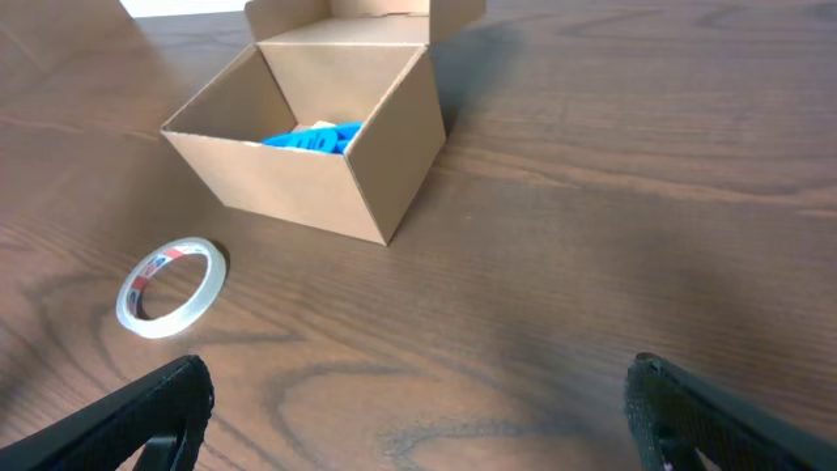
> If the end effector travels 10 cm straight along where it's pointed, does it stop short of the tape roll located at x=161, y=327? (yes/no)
yes
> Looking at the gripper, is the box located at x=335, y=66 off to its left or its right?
left
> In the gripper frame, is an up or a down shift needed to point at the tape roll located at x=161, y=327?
down
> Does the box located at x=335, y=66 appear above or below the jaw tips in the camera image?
above
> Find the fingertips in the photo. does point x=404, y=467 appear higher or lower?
lower
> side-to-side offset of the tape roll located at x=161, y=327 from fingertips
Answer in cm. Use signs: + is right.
-20.8
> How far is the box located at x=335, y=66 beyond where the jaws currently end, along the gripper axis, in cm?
35.5
